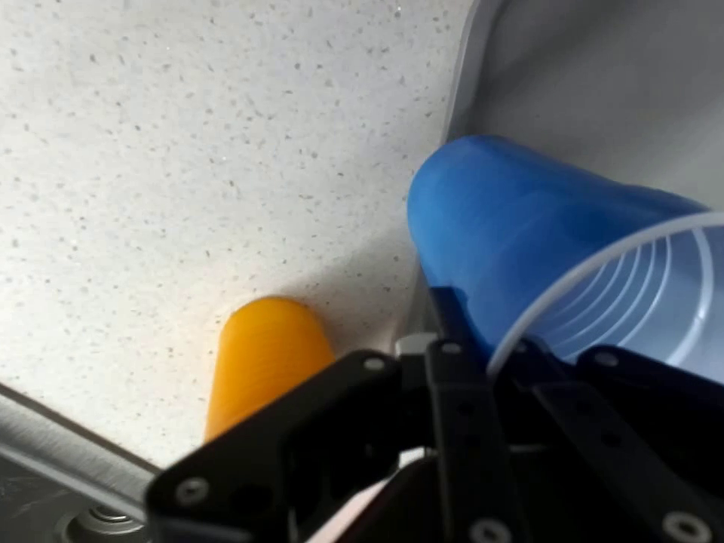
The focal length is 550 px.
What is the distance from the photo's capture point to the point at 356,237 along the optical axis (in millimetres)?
292

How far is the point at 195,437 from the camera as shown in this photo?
341 mm

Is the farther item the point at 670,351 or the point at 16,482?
the point at 16,482

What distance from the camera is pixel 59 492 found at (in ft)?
1.71

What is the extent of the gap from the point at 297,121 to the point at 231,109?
0.098ft

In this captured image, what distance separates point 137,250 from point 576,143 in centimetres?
23.0

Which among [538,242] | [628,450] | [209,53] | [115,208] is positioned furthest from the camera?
[115,208]

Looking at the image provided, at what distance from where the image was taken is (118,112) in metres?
0.23

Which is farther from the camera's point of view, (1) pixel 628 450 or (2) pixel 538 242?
(2) pixel 538 242

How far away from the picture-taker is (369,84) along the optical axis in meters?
0.25

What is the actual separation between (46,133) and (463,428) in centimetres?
22.0

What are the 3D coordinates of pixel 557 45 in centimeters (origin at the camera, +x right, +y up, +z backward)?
(9.1, 10.6, -25.8)

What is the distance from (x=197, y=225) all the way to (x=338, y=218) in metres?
0.07

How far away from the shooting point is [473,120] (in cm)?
26.8

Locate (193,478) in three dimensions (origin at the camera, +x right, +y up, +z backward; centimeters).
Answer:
(-2.7, -3.3, -8.8)

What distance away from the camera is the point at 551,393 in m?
0.10

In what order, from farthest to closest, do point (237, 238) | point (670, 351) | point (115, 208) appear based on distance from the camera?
point (237, 238), point (115, 208), point (670, 351)

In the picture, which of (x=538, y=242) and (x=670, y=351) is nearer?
(x=538, y=242)

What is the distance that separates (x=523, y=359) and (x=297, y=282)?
7.34 inches

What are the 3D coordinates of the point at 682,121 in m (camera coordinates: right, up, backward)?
(0.171, 0.080, -0.297)

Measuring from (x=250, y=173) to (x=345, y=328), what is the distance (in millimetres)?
111

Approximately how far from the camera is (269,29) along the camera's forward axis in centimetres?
22.8

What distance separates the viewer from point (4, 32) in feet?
0.68
